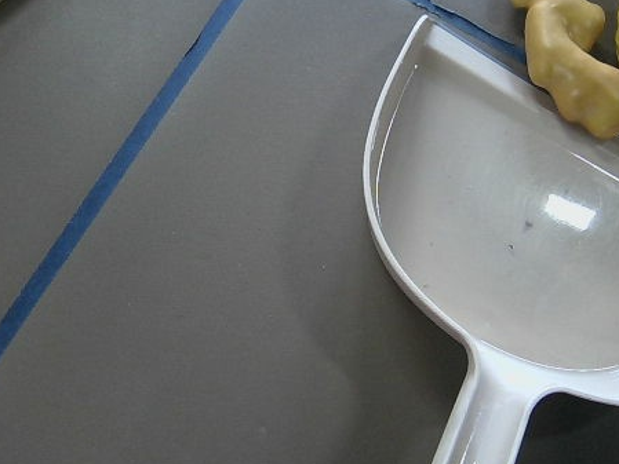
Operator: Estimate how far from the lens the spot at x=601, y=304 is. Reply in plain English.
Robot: Along the camera's viewing axis, the spot at x=601, y=304 is 345 millimetres out.
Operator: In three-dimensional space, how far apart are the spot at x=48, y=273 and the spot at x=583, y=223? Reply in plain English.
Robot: distance from the spot at x=48, y=273 to the spot at x=583, y=223 is roughly 288 millimetres
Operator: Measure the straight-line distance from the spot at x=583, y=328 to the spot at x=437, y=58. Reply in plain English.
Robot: The spot at x=437, y=58 lies at a distance from the spot at x=583, y=328 of about 170 millimetres.
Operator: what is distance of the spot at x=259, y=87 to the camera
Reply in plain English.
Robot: The scene depth at the spot at x=259, y=87 is 361 millimetres.
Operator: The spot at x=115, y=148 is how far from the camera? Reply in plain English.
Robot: Measured from the camera, the spot at x=115, y=148 is 349 millimetres away.
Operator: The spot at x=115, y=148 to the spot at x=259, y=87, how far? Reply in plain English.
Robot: A straight line from the spot at x=115, y=148 to the spot at x=259, y=87 would be 85 millimetres long.
